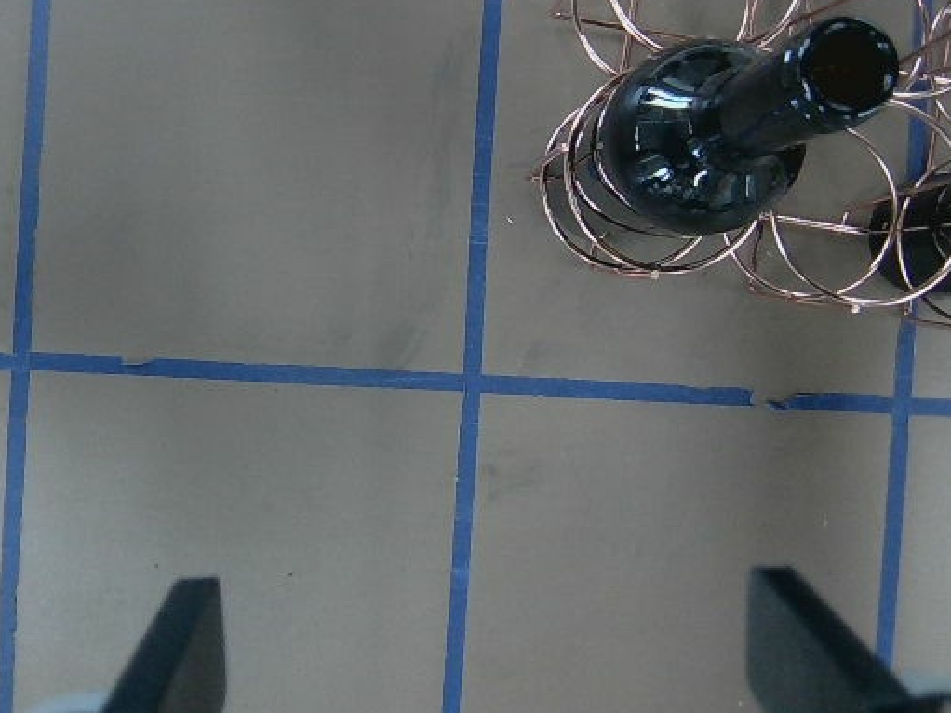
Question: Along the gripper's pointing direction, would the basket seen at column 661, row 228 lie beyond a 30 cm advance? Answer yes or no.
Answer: No.

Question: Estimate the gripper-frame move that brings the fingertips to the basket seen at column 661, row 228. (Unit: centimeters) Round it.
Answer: Shift 8 cm right, 6 cm up and 17 cm forward.

